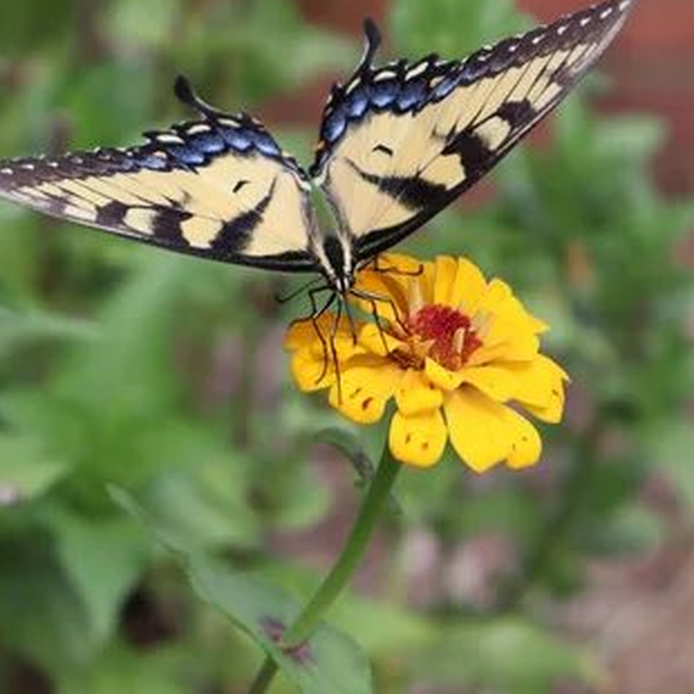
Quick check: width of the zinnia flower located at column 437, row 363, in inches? About 1.5 in.
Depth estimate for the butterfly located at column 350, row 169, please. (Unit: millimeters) About 321 mm.
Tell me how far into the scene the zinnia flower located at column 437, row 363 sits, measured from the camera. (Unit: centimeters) About 29.4 cm.
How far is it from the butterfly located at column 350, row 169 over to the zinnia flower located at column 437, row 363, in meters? About 0.039 m.
